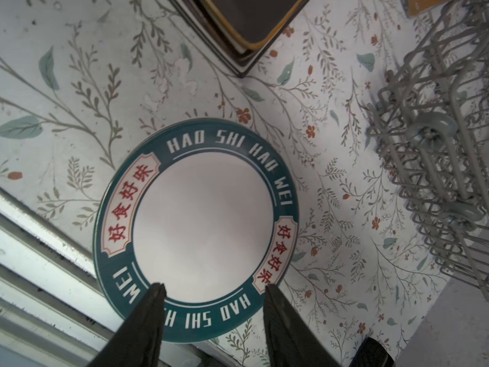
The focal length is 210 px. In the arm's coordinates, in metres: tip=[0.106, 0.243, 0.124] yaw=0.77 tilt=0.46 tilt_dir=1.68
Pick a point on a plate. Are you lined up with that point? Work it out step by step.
Plate: pixel (196, 227)
Where the gripper would land: (180, 225)
Offset right in the picture ≈ 0.016 m
Offset up in the picture ≈ -0.004 m
Picture right, in the arm's axes = (cos(yaw), sin(yaw)) = (cos(0.77), sin(0.77)) = (0.718, 0.696)
Picture up, in the arm's axes = (-sin(yaw), cos(yaw)) = (-0.696, 0.718)
Move = offset right × picture right + offset up × picture up = 0.016 × (0.718, 0.696) + (-0.004) × (-0.696, 0.718) = (0.014, 0.008) m
Target = tip + move = (0.106, 0.243) + (0.014, 0.008) = (0.120, 0.251) m
Length of the move = √(0.014² + 0.008²) = 0.016 m
Lined up (within 0.02 m)? 0.016 < 0.02, so yes
